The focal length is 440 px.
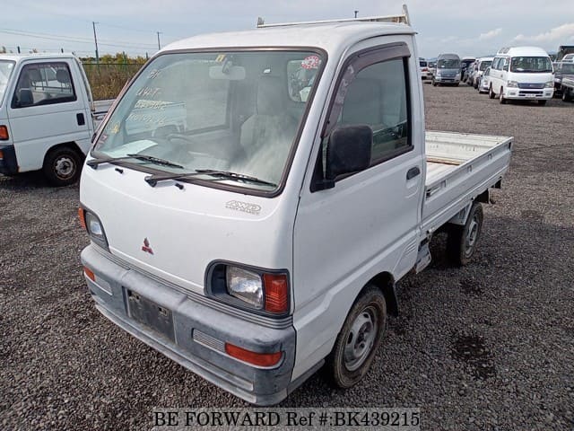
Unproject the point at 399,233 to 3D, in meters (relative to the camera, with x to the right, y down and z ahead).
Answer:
(0.74, 0.12, 2.92)

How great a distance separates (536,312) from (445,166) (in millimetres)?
1708

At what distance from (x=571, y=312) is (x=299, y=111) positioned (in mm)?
3140

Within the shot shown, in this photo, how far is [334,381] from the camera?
2699 millimetres

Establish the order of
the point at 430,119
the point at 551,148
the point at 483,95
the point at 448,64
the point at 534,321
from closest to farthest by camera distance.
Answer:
the point at 534,321 → the point at 551,148 → the point at 430,119 → the point at 483,95 → the point at 448,64

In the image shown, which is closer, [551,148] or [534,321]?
[534,321]

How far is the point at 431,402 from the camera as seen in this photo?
2770mm

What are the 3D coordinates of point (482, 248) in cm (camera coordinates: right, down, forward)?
(223, 37, 505)

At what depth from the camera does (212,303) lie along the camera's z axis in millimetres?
2195

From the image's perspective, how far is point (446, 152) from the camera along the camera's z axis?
5125 mm

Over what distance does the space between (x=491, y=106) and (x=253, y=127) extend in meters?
18.4

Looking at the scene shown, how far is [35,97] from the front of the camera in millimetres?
6672

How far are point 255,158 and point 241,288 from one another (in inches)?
25.9

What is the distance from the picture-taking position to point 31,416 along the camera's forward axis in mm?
2639

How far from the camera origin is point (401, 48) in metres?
2.80

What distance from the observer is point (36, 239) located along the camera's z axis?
5.22 m

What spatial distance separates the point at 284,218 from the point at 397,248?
4.00 ft

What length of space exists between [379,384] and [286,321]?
1215 millimetres

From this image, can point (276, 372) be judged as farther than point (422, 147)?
No

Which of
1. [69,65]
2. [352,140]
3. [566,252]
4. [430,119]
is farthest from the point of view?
[430,119]

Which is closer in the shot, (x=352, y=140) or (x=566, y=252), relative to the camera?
(x=352, y=140)

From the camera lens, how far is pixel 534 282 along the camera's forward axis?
426 cm

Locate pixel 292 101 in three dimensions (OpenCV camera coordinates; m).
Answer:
(0.03, -0.60, 2.31)
